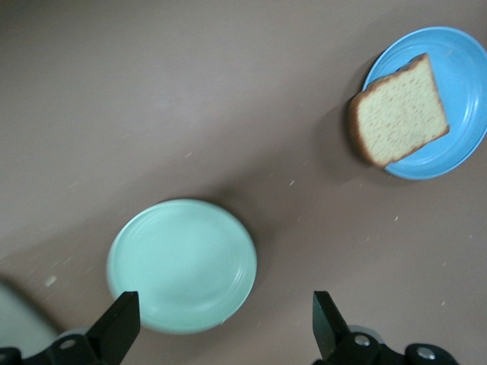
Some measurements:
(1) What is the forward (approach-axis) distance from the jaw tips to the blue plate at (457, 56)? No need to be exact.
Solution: 26 cm
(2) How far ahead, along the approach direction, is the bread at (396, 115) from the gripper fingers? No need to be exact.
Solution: 23 cm
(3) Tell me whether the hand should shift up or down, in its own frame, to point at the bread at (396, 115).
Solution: Up
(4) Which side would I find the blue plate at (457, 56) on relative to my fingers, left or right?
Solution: Right
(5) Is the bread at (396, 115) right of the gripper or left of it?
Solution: Right
